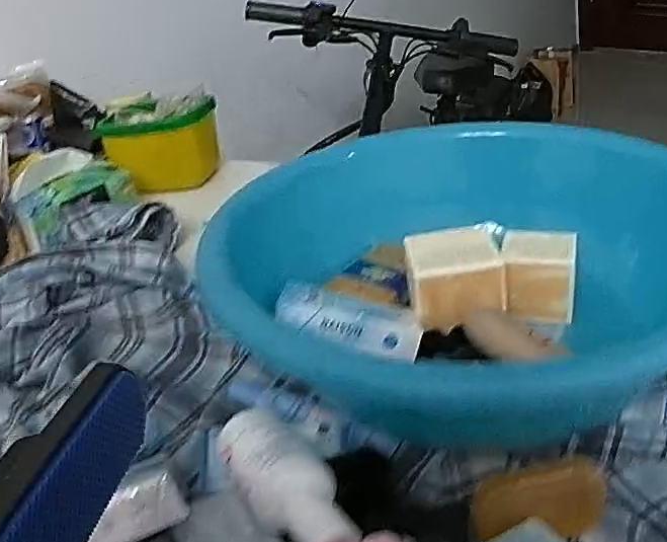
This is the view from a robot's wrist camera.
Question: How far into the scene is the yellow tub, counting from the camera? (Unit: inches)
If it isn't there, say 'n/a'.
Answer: 26.7 inches

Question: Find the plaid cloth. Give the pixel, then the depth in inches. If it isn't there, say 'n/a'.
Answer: (x=21, y=333), 17.3 inches

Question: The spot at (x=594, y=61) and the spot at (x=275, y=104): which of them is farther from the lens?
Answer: The spot at (x=594, y=61)

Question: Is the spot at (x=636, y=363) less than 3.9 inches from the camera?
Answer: No

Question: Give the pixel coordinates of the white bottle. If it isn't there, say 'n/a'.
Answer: (x=279, y=475)

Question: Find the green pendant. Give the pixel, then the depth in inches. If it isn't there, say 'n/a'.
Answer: n/a

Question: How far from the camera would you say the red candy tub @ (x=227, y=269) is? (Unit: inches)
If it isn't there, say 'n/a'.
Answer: n/a

